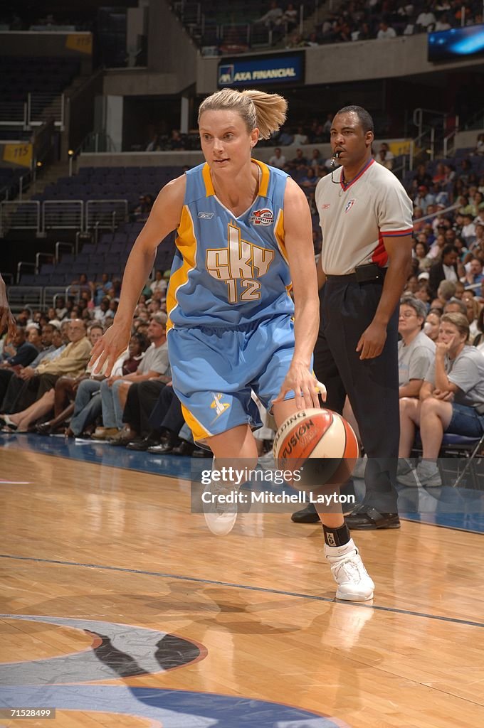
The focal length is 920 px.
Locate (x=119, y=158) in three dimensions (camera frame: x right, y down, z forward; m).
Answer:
(-3.37, -5.69, 25.45)

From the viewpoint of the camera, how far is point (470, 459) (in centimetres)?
614

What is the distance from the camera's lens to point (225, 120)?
10.2ft

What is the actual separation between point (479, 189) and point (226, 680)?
44.3ft

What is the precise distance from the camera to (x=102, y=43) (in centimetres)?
2916

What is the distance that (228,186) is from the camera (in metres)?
3.28

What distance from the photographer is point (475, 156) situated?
1761 cm

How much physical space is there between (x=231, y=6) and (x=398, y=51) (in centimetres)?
667

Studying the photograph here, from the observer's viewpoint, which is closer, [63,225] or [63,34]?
[63,225]

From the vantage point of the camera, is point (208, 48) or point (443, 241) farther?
point (208, 48)

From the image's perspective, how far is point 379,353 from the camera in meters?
4.55

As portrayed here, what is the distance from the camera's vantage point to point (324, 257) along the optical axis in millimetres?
4871

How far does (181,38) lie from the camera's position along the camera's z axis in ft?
86.7

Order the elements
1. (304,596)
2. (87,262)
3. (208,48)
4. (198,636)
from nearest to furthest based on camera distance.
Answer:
(198,636) → (304,596) → (87,262) → (208,48)

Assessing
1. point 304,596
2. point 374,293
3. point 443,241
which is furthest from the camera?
point 443,241

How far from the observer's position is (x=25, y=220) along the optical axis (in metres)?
22.8

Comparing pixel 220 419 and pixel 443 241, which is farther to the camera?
pixel 443 241

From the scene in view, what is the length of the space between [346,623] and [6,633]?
1.04 meters

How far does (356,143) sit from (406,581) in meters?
2.27

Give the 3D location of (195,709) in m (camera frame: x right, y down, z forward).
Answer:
(-0.10, 0.77, 2.05)

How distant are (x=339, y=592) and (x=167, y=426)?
522 centimetres

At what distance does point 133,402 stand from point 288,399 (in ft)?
19.6

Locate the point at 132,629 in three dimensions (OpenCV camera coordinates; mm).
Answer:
(-329, 796, 2760)
